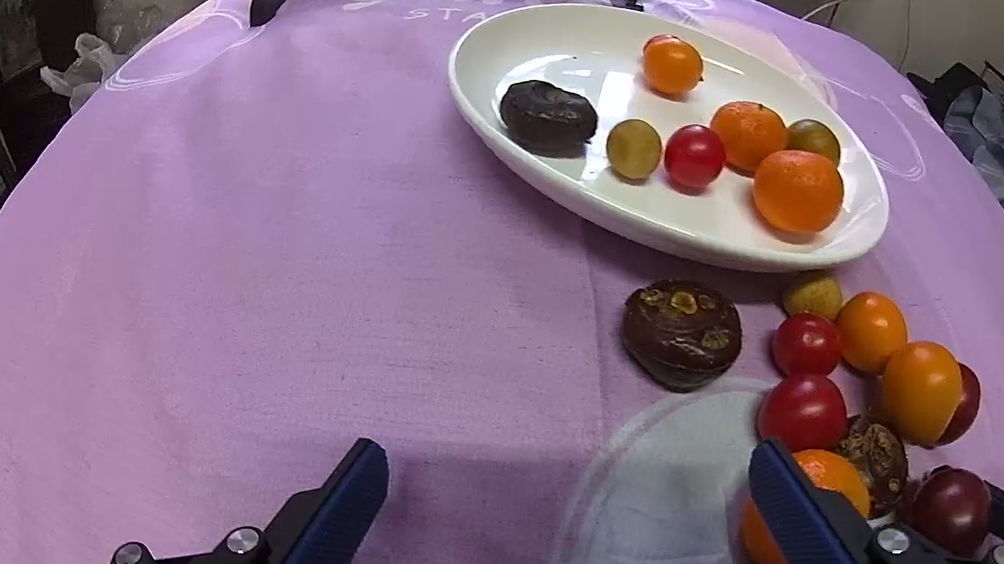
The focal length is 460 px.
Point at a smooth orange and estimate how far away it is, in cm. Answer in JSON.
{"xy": [869, 323], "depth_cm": 16.4}
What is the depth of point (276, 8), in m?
0.298
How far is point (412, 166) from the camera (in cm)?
19.9
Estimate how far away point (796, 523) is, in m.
0.083
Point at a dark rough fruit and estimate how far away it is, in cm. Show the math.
Location: (681, 330)
Edges: (638, 289), (725, 370)
Size in pixels = sqrt((725 - 638)^2 + (370 - 289)^2) = 119 px
Real size: about 4.2 cm
Distance = focal length * real size / size in pixels = 460 * 4.2 / 119 = 16.2 cm
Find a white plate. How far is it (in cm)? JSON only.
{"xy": [580, 48], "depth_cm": 28.2}
